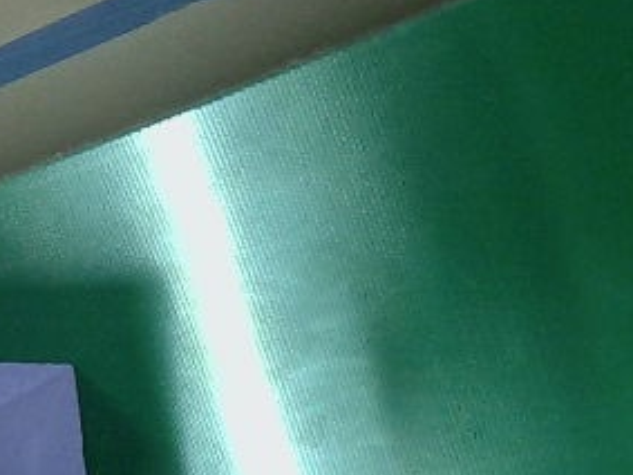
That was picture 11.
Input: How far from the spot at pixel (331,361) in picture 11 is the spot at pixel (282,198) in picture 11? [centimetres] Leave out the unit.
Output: 3.2
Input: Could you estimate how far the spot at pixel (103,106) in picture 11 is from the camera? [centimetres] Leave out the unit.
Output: 27.6
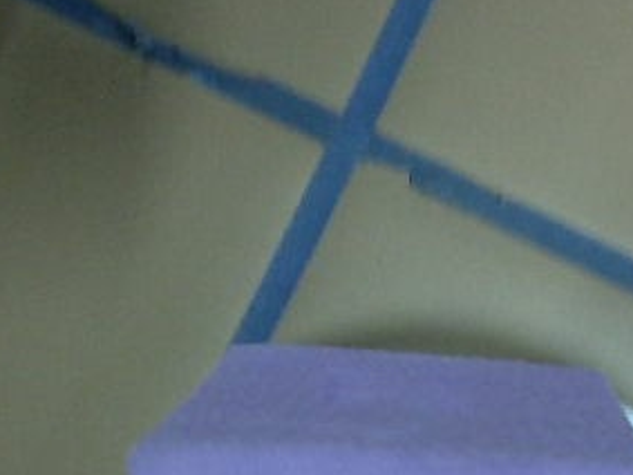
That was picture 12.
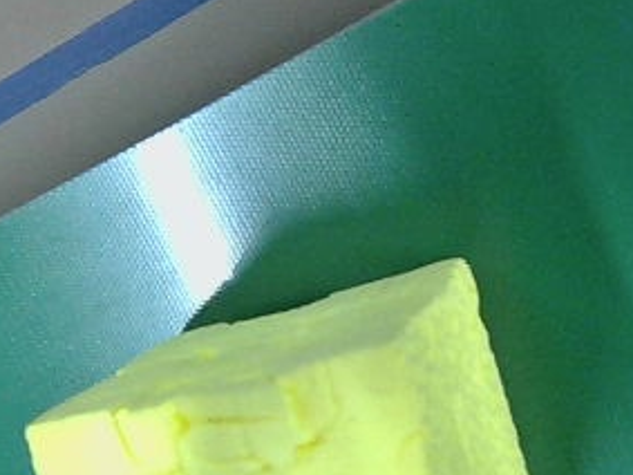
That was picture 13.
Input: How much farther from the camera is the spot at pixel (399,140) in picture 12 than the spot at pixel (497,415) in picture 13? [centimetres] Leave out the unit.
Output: 9.4
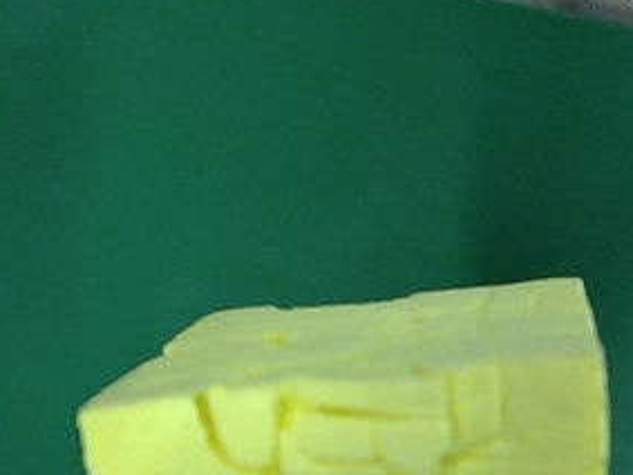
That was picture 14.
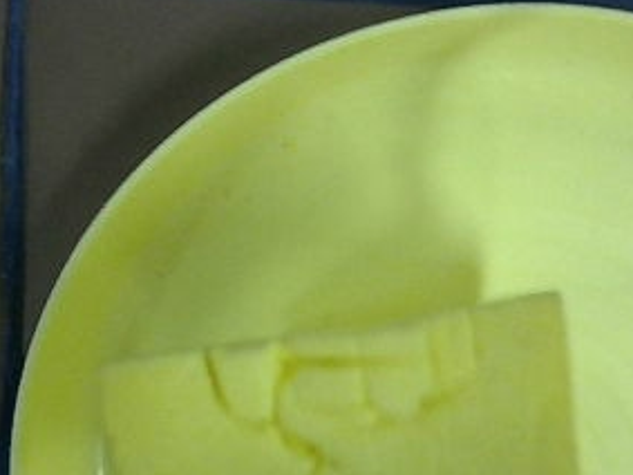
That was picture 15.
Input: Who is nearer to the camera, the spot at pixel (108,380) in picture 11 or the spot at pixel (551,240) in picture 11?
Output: spot at pixel (551,240) in picture 11
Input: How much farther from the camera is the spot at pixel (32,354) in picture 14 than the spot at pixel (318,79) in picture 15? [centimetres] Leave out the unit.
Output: 5.0
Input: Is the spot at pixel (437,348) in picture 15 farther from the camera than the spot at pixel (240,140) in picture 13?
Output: no
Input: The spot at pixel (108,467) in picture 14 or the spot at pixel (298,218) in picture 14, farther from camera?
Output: spot at pixel (298,218) in picture 14
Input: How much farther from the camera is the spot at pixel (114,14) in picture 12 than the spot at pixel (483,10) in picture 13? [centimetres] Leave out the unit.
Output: 8.0
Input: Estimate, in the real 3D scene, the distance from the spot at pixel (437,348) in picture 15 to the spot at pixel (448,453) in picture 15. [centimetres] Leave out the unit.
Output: 1.7
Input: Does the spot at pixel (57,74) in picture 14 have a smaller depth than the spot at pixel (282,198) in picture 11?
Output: no
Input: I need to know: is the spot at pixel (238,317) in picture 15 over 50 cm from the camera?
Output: no
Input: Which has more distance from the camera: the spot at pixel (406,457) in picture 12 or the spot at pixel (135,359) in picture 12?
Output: spot at pixel (135,359) in picture 12
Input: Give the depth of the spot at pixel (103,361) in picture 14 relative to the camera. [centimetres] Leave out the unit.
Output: 26.4
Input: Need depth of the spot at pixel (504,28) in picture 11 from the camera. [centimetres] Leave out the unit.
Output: 18.0
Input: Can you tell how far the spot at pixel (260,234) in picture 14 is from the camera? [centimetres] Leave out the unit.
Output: 26.7
